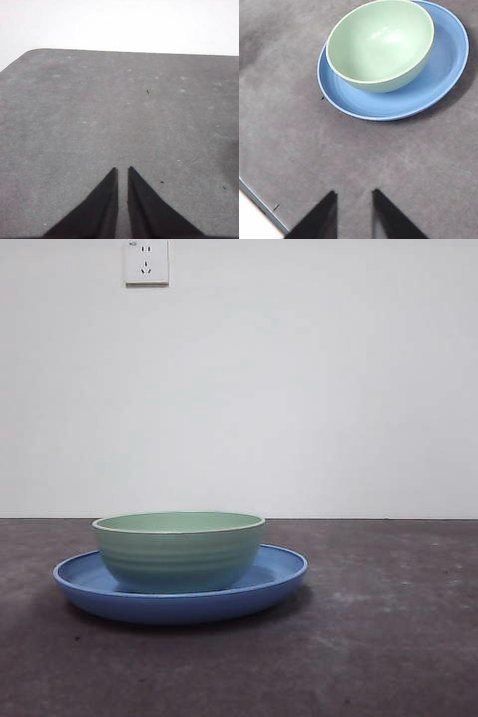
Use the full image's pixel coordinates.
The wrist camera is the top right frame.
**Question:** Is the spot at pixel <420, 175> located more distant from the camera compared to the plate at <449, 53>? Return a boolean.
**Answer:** False

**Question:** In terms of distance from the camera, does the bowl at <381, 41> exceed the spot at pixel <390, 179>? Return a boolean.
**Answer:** True

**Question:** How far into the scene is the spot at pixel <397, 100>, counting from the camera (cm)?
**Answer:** Estimated at 42.8 cm.

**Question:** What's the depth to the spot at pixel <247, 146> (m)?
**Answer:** It's about 0.461 m away.

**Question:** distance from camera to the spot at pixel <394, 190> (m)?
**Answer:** Estimated at 0.376 m.

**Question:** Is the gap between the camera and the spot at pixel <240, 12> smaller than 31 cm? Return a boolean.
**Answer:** False

